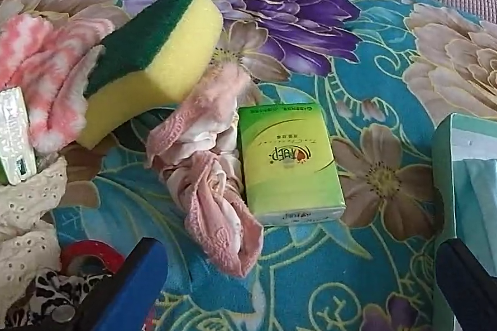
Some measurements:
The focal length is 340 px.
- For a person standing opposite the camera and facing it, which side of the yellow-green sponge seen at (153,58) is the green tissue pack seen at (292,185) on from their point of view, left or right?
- Left
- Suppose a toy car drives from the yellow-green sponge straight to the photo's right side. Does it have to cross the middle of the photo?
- Yes
